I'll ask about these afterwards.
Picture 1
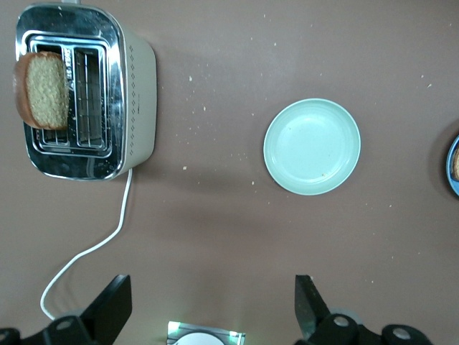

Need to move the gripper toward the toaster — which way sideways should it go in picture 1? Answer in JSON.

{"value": "left"}

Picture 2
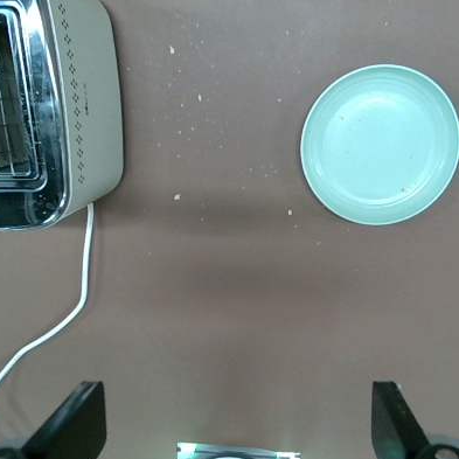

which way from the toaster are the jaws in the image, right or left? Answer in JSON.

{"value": "right"}

